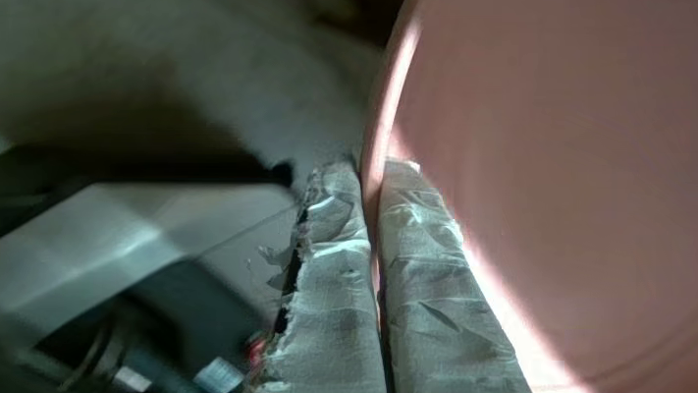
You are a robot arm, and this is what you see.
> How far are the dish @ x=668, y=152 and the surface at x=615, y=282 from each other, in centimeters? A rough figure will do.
4 cm
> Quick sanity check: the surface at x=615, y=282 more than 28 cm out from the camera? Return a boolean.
False
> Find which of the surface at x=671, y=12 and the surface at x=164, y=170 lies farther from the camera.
The surface at x=164, y=170
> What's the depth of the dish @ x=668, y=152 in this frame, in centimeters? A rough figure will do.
21 cm
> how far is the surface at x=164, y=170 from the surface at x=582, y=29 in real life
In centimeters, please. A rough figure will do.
38 cm
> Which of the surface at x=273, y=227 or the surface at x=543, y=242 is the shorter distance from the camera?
The surface at x=543, y=242
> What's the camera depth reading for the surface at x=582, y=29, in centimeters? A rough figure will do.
18 cm
